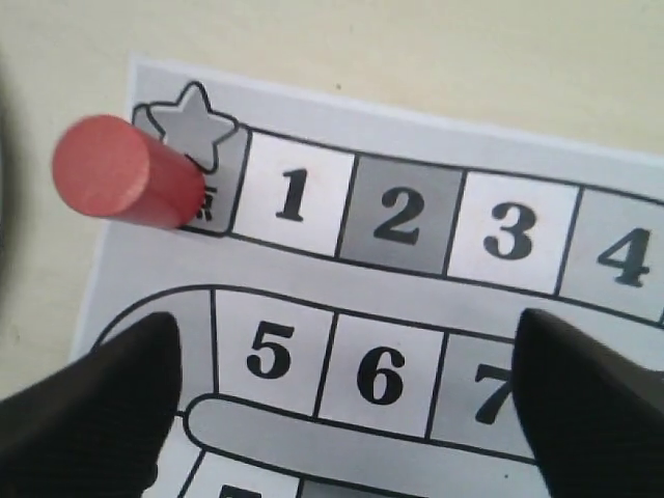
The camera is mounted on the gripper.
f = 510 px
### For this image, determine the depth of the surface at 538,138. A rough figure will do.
22 centimeters

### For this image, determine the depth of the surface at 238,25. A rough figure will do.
23 centimeters

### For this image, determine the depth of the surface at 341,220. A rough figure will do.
22 centimeters

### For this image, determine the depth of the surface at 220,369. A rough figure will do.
22 centimeters

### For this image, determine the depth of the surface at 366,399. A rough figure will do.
21 centimeters

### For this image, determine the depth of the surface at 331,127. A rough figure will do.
22 centimeters

